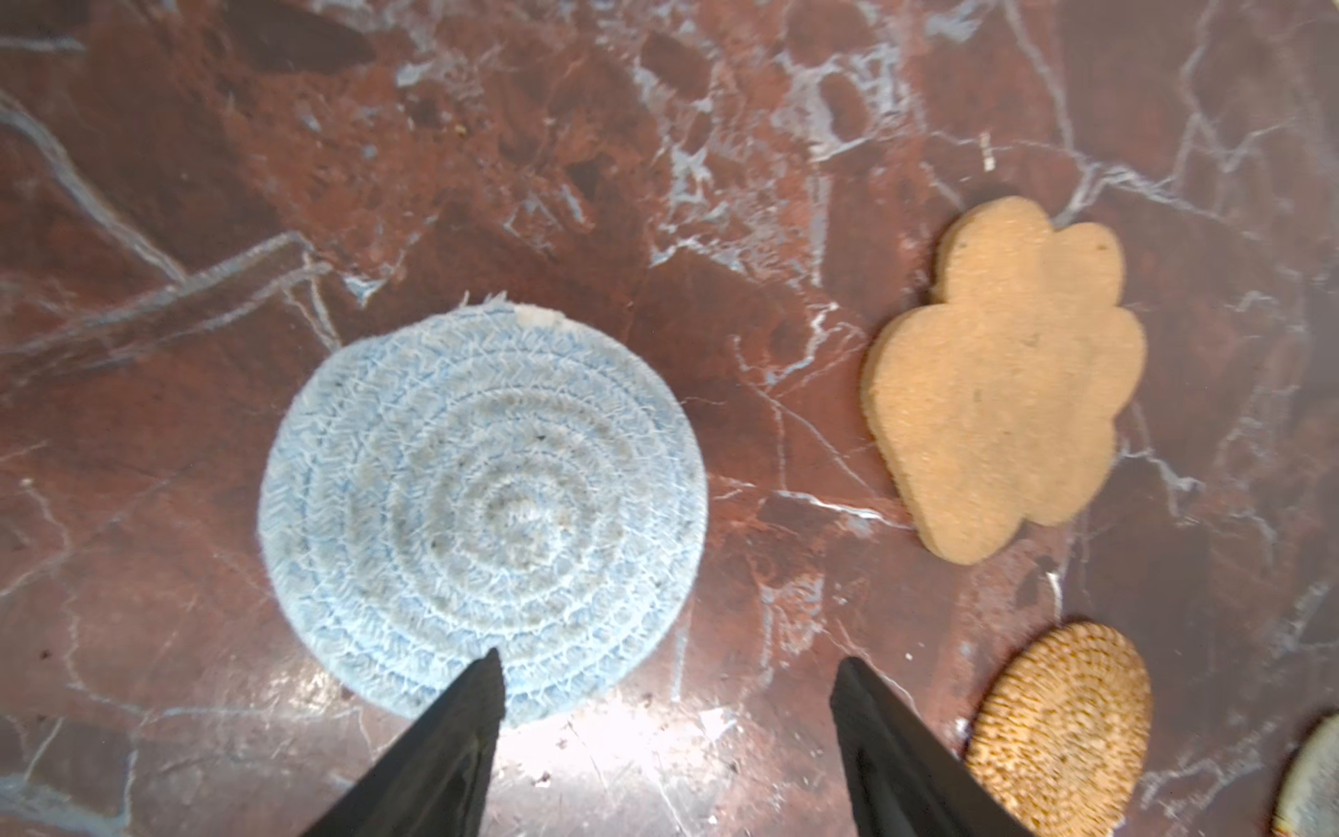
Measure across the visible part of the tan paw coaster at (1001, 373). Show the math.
True size ≈ 11.6 cm
Edge pixels: (939, 555), (1052, 229)
Apparent size = sqrt((1052 - 939)^2 + (555 - 229)^2) = 345 px
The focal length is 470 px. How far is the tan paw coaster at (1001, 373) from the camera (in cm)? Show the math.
Depth = focal length * true size / apparent size = 470 * 11.6 / 345 = 15.8 cm
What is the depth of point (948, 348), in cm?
15.8
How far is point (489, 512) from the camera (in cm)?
12.1
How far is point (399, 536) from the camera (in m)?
0.12
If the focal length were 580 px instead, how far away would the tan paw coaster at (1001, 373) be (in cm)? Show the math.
Depth = focal length * true size / apparent size = 580 * 11.6 / 345 = 19.5 cm
